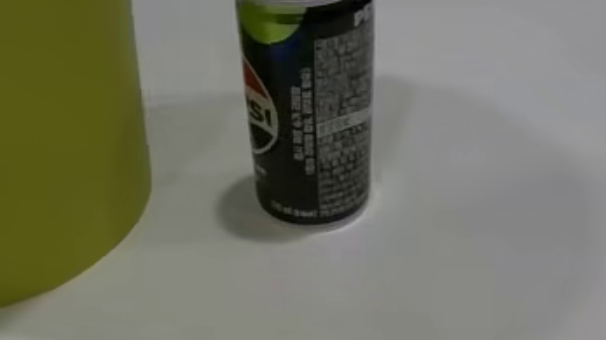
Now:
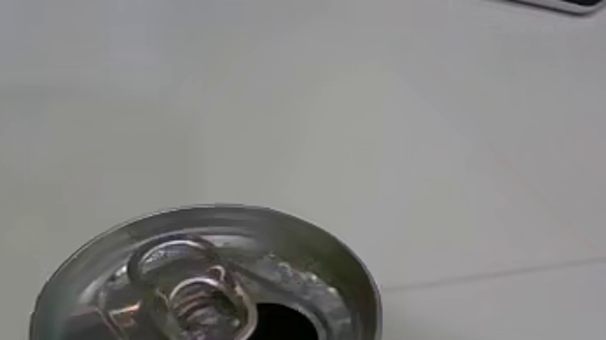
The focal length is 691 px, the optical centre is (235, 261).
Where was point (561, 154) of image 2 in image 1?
[595, 7]
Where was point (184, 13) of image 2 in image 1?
out of view
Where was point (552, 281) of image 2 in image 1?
[552, 75]
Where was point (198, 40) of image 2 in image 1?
out of view
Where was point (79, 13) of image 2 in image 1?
out of view
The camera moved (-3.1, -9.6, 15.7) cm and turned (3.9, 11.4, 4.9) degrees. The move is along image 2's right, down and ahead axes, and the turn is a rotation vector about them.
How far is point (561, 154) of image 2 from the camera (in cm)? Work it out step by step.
Match in image 1: (595, 7)
Lens distortion: small
With the camera's turn undone = (595, 7) rotated by (-3.9, -11.4, -4.9) degrees = (411, 54)
Parallax in x = 411 - 561 = -150 px
Pixels from centre = 411 - 235 = 176 px
Depth = (focal length * move right - pixels from centre * move ahead) / parallax = (691 * (-3.1) - 176 * 15.7) / (-150) = (-2142.1 - 2763.2) / (-150) = -4905.3 / (-150) = 32.7 cm
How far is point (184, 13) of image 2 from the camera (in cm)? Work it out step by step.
Match in image 1: out of view, so can't triangulate
Depth ~ 50.3 cm
